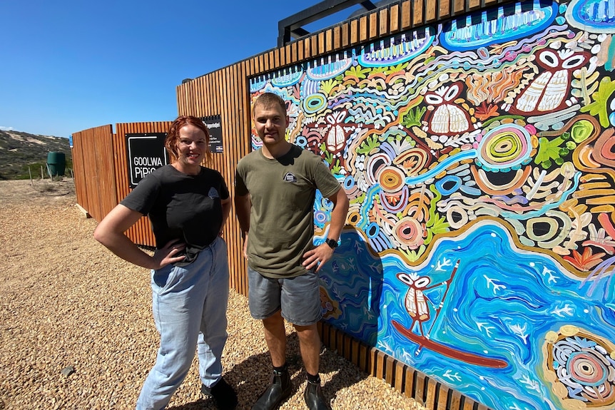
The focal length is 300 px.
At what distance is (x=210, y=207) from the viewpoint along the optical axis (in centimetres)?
196

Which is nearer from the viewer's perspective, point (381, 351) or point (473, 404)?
point (473, 404)

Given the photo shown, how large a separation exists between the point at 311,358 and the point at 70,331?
2.93 meters

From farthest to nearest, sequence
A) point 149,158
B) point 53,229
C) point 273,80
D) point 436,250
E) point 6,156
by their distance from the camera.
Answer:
point 6,156 > point 53,229 > point 149,158 > point 273,80 > point 436,250

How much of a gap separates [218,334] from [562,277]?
2.30 meters

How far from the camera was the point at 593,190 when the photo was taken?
5.24 ft

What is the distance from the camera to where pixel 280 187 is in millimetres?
2004

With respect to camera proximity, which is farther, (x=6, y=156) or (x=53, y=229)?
(x=6, y=156)

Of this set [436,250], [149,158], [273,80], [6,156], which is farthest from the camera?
[6,156]

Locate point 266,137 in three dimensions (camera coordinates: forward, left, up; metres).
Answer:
(1.95, 0.27, 0.44)

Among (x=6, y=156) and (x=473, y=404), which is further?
(x=6, y=156)

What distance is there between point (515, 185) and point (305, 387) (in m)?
2.17

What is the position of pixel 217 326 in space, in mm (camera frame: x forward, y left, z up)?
(2242, 678, -918)

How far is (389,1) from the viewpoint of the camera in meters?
2.37

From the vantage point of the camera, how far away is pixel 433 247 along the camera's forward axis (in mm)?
2184

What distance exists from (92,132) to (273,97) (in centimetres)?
784

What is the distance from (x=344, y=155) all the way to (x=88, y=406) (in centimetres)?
291

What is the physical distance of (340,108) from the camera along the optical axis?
8.55 feet

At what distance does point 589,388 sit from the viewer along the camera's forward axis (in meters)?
1.71

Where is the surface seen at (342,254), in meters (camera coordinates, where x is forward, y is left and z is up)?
(2.81, -0.33, -0.47)

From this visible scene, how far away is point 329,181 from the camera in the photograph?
1.98 metres

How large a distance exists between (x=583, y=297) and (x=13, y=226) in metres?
11.5

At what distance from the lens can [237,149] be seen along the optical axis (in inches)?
148
